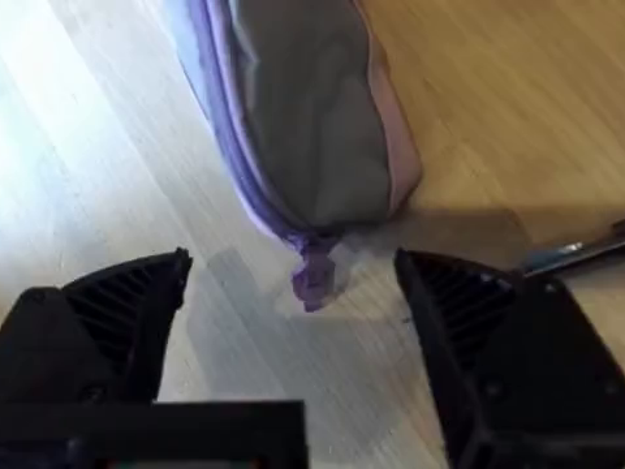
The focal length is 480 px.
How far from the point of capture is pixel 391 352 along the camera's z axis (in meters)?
0.22

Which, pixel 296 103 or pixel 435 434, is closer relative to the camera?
pixel 296 103

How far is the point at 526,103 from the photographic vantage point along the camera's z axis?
0.21m

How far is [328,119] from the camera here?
167 millimetres

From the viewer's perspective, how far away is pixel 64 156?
270mm

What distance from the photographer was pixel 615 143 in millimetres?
200

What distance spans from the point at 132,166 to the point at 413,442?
0.20 m

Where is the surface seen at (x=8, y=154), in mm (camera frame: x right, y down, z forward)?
(-185, -49, 280)

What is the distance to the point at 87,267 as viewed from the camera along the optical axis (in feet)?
0.87

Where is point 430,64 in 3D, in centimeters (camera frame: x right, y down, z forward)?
(5.3, -7.7, 21.8)

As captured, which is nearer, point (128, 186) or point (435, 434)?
point (435, 434)

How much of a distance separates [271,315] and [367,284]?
5.1 cm

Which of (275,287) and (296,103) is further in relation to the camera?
(275,287)

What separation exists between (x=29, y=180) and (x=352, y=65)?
211 millimetres

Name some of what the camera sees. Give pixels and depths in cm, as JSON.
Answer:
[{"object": "pen", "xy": [621, 232], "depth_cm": 19.4}]

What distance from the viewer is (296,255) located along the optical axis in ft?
0.77

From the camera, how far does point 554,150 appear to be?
205 millimetres

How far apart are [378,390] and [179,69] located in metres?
0.19
